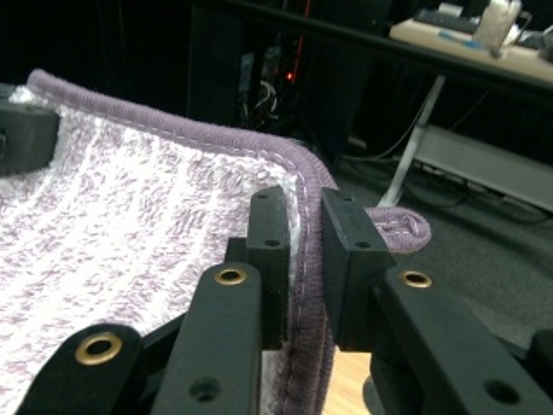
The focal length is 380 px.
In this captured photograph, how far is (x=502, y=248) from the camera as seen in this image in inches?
59.67

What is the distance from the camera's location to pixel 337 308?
77mm

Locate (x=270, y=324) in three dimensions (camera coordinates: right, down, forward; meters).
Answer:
(-0.001, 0.023, 0.075)

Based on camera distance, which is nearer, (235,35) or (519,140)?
(235,35)

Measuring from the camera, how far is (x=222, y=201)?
11.9 centimetres

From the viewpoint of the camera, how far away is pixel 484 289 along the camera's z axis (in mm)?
1316

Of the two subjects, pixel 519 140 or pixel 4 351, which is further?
pixel 519 140

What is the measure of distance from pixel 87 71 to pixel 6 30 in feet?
0.944

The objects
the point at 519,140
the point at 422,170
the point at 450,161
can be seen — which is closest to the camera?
the point at 450,161

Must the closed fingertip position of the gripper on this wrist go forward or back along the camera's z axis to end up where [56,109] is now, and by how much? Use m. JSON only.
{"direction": "forward", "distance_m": 0.031}

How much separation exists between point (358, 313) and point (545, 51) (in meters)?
1.143

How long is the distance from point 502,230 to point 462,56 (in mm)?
994

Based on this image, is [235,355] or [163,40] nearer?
[235,355]

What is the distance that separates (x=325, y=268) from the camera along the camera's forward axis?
3.51 inches

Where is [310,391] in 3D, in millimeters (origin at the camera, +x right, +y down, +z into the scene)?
(8, 42, 86)

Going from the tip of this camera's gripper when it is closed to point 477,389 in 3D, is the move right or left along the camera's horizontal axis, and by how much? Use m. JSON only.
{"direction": "right", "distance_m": 0.017}

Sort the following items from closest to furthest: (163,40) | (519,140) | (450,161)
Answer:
(163,40), (450,161), (519,140)

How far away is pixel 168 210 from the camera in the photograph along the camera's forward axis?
0.124 meters

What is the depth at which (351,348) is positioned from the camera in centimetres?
7.9

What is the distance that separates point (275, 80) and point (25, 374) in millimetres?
1861

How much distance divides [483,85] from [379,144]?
111.0 cm

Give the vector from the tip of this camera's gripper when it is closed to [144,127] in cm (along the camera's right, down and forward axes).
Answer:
(-5.4, -3.5, 2.0)

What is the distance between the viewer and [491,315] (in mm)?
1228

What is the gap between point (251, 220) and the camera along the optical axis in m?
0.085

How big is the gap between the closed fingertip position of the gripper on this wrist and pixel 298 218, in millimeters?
14

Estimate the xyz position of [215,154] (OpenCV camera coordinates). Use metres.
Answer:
(-0.021, -0.018, 0.125)

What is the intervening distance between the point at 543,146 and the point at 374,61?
86.6cm
